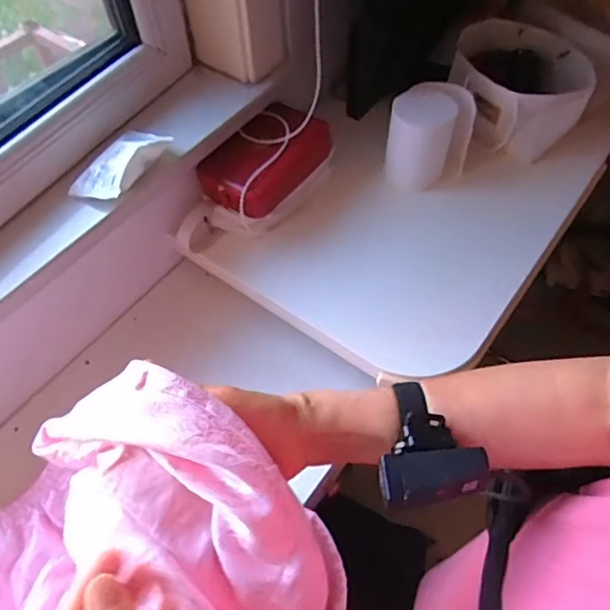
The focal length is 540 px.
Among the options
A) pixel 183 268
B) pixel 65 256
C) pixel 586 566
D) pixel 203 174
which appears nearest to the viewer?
pixel 586 566

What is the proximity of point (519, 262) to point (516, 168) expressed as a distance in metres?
0.164

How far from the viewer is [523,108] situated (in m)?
0.816

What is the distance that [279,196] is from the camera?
2.598 ft

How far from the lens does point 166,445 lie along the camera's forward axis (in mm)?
321

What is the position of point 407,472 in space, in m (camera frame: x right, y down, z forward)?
(0.066, 0.108, 0.352)

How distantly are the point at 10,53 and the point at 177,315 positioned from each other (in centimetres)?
103.7

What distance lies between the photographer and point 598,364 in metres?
0.381

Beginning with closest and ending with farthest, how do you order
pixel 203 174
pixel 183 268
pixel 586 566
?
pixel 586 566 → pixel 203 174 → pixel 183 268

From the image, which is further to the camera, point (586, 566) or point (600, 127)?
point (600, 127)

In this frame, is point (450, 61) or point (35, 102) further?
point (450, 61)

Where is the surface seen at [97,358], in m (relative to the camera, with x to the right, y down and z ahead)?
(-0.302, 0.079, 0.794)

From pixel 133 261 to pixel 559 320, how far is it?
0.941 metres

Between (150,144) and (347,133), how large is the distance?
30.2 centimetres

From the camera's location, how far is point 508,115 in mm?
832

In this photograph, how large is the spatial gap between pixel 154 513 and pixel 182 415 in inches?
2.54

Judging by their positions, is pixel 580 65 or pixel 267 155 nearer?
pixel 267 155

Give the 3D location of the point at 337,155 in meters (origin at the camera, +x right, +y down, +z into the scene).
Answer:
(0.051, -0.234, 0.852)

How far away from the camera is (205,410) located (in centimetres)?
34.2

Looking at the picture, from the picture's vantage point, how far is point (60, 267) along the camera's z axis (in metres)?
0.685

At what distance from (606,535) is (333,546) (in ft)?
1.371

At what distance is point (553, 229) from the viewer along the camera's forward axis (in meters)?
0.947

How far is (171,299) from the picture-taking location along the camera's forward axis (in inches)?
33.15
